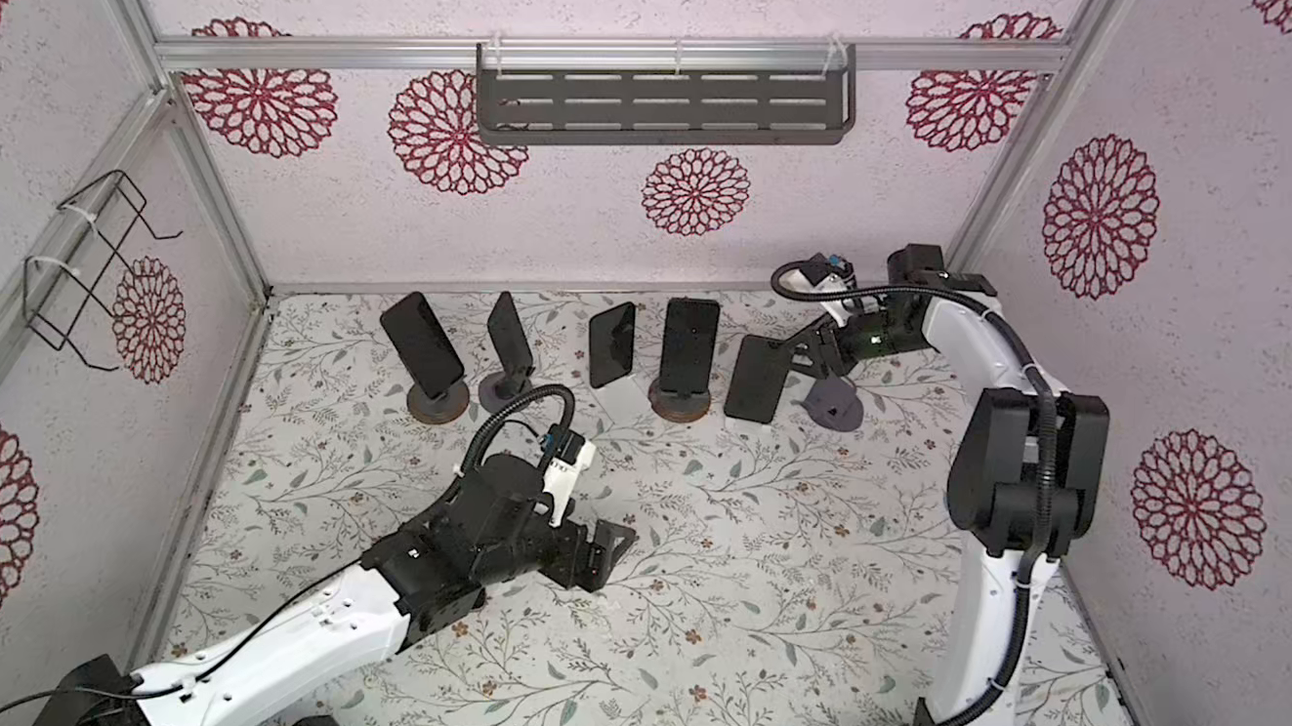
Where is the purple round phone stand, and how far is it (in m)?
(496, 390), 1.089 m
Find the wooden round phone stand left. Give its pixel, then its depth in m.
(428, 410), 1.062 m
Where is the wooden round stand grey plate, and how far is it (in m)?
(679, 408), 1.081 m
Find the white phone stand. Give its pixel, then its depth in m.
(626, 405), 1.085 m
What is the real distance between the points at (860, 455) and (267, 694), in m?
0.833
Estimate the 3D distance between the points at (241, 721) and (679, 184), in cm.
92.4
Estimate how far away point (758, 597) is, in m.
0.903
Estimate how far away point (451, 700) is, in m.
0.824
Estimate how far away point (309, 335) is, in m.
1.176
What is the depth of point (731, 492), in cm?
99.8
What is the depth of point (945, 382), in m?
1.122
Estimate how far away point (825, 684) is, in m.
0.837
